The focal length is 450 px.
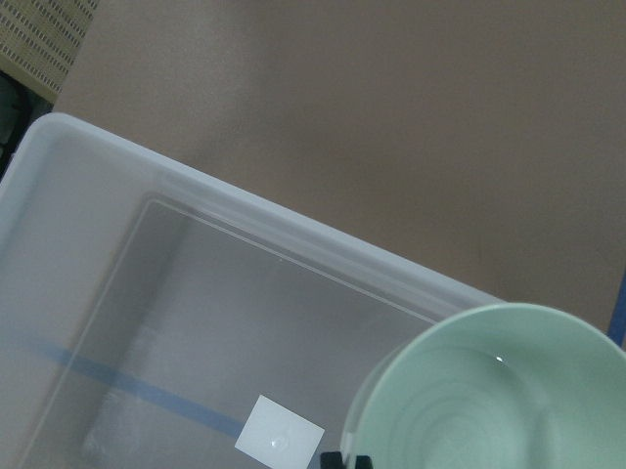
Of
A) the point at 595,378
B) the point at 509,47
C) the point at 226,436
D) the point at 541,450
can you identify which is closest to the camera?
the point at 595,378

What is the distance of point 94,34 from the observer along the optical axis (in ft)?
1.081

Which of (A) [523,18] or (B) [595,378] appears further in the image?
(A) [523,18]

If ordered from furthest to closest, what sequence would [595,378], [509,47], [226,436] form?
1. [509,47]
2. [226,436]
3. [595,378]

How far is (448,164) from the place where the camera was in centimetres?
29.6

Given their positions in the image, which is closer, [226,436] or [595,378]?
[595,378]

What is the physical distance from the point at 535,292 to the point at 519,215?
4.9cm

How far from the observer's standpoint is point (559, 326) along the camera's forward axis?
18.7 centimetres

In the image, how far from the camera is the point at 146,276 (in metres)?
0.300

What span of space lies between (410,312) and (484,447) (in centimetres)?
8.8

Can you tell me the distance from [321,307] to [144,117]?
7.07 inches

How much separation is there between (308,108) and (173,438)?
230mm

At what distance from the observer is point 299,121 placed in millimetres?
309

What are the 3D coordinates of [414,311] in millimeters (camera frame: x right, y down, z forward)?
(63, 46, 284)

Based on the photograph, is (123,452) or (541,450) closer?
(541,450)

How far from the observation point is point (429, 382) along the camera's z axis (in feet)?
0.708

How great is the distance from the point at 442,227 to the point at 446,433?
4.92 inches

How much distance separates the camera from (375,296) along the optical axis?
0.943 ft

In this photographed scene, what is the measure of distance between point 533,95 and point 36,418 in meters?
0.386

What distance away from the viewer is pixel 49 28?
903 millimetres

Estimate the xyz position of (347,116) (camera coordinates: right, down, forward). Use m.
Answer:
(0.023, -0.081, 0.306)

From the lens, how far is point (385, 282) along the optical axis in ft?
0.946

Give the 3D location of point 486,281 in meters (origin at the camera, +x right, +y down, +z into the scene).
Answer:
(0.108, 0.028, 0.285)
